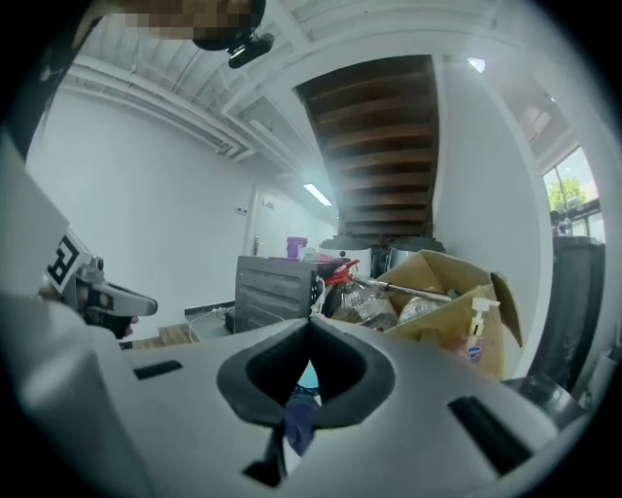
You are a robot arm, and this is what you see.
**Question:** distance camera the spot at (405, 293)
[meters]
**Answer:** ~0.519 meters

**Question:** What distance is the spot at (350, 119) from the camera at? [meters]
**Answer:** ~1.133 meters

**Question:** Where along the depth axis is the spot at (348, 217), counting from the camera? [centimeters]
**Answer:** ~215.9 centimeters

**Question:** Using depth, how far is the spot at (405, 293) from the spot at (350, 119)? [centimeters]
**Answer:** ~154.8 centimeters

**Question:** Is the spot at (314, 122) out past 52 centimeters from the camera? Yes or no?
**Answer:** yes

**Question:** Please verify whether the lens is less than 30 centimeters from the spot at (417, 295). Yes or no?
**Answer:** no

